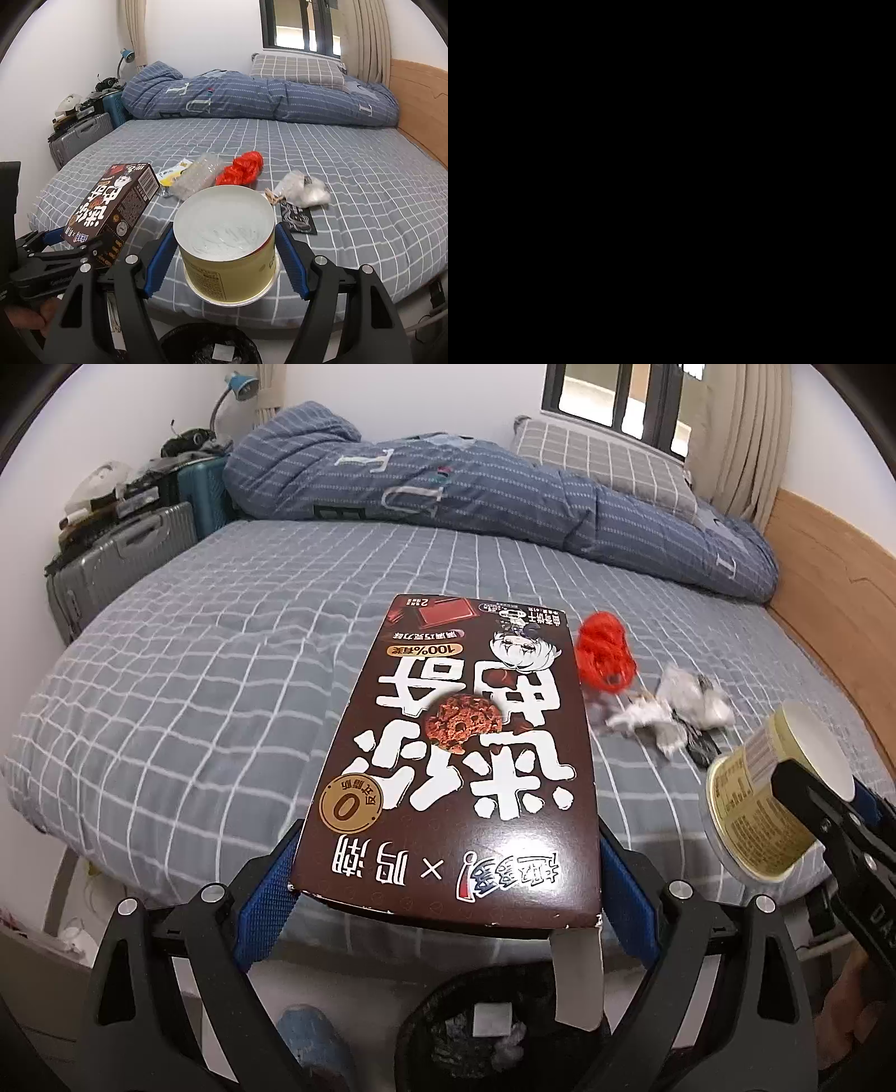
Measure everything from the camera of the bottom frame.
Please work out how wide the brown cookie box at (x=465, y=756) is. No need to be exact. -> 0.09 m
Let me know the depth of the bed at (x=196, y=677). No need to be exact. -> 0.27 m
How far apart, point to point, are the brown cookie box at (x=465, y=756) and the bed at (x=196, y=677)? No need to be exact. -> 0.31 m
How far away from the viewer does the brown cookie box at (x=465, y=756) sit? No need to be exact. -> 0.11 m
